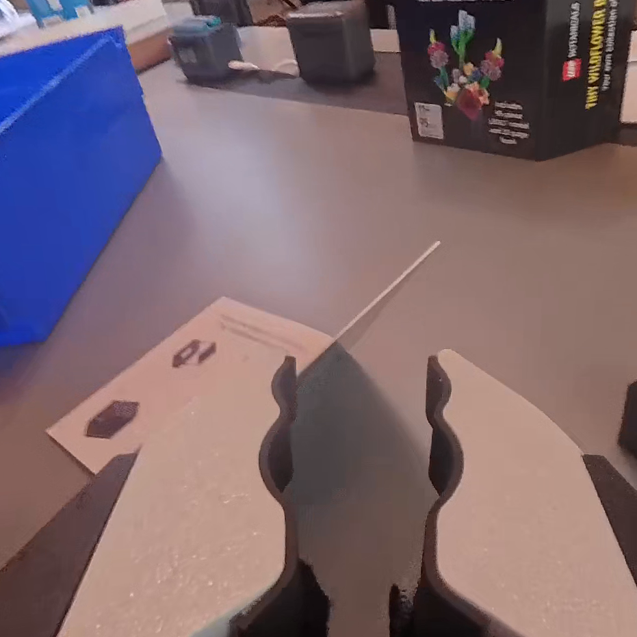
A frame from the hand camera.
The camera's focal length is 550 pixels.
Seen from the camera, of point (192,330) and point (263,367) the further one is point (192,330).
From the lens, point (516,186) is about 354 millimetres away.
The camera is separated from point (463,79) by 380 millimetres.
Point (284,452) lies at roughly 102 millimetres from the camera.
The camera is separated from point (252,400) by 108 millimetres.
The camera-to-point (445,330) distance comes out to 268 millimetres.
